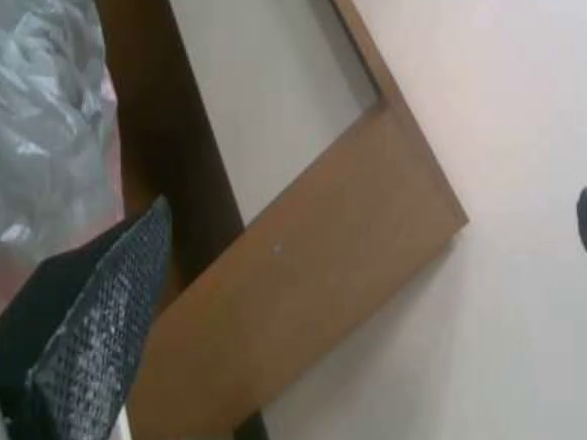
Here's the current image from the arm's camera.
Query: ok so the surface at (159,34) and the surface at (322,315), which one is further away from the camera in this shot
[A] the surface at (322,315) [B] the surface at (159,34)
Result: B
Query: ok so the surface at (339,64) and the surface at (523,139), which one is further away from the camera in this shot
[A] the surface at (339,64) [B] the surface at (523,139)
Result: B
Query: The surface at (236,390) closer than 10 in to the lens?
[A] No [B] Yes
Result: A
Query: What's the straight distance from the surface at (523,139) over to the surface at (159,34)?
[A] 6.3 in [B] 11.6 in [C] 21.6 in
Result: C
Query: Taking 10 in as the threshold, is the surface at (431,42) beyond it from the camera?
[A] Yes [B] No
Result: A
